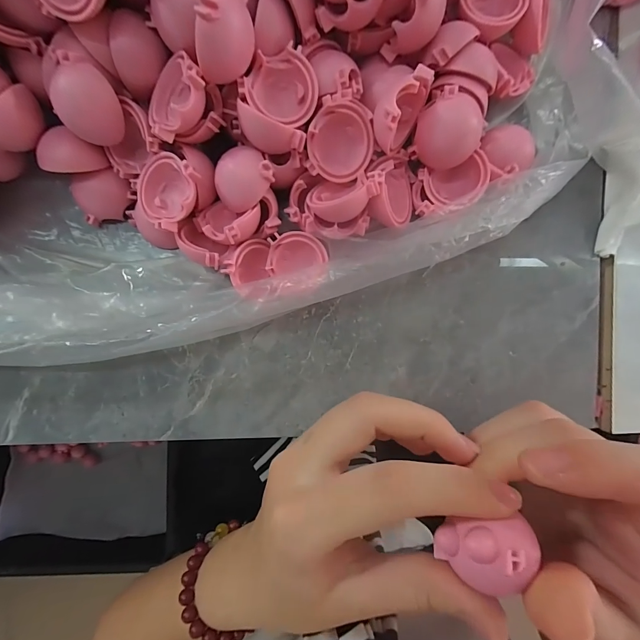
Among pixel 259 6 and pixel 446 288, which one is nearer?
pixel 259 6

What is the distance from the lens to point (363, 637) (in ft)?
0.529

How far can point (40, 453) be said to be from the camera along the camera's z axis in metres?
0.744

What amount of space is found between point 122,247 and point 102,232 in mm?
13

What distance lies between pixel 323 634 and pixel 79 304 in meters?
0.219

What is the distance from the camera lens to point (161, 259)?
0.180 m

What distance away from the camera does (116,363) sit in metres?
0.179

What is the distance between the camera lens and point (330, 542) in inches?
4.17

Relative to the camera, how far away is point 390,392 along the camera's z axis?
186 mm

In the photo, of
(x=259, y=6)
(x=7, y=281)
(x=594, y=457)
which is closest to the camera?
(x=594, y=457)

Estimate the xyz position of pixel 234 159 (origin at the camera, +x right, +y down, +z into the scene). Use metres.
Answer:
(-0.037, -0.068, 0.152)

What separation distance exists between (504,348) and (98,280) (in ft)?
0.717

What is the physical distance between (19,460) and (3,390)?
2.633ft

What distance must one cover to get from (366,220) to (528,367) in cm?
12.3

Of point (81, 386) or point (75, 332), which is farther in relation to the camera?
point (81, 386)

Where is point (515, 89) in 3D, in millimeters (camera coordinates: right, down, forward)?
(97, -113, 174)

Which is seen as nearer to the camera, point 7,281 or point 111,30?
point 111,30

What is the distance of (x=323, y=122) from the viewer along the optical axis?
0.151 meters

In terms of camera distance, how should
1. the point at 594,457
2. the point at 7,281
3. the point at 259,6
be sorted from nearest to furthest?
the point at 594,457 < the point at 259,6 < the point at 7,281

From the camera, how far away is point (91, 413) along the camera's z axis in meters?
0.178

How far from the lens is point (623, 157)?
0.176 metres

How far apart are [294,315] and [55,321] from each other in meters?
0.110

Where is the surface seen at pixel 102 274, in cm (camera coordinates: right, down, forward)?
(-10.9, -2.2, 17.4)
